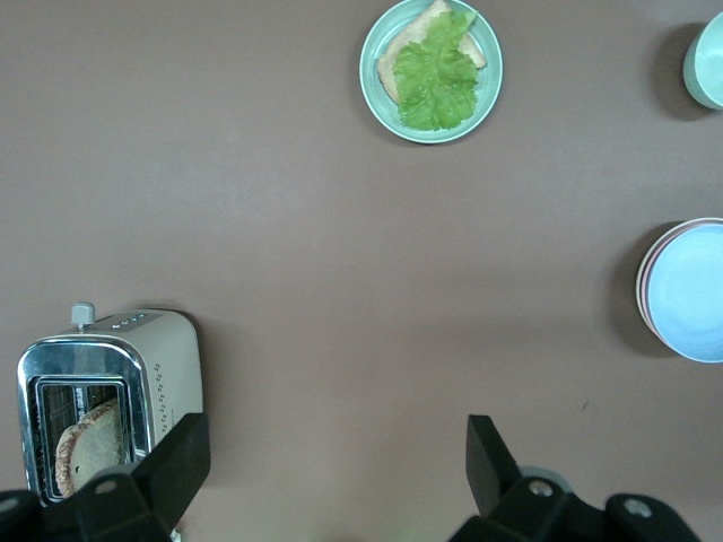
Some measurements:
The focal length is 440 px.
What about the toaster, within 20 centimeters of the jaw tips?
A) Yes
B) No
B) No
